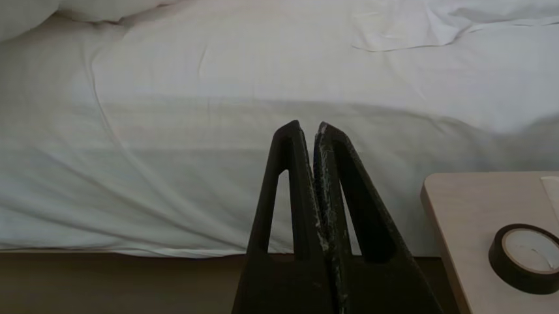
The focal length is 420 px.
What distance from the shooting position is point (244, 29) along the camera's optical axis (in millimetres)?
512

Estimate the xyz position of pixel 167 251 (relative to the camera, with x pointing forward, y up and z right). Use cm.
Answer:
(56.8, -12.6, -15.2)

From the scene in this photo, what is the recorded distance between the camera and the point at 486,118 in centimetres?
43.3

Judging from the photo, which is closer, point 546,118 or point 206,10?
point 546,118

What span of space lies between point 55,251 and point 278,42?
0.42m

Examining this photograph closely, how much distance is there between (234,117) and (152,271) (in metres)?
0.41

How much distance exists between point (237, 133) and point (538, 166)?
334 millimetres

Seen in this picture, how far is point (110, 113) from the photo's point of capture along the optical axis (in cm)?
46.1

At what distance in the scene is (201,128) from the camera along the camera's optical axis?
0.46 metres

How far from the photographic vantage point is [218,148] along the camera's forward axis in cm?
46.9

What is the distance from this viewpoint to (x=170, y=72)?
1.528 ft

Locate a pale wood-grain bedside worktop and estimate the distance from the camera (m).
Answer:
[488,281], 0.326 m

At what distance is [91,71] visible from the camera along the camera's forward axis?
46.9 cm

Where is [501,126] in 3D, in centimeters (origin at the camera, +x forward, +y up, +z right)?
(43.3, 3.2, 22.9)

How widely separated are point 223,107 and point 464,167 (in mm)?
270

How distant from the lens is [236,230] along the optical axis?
536 millimetres

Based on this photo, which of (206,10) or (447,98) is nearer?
(447,98)
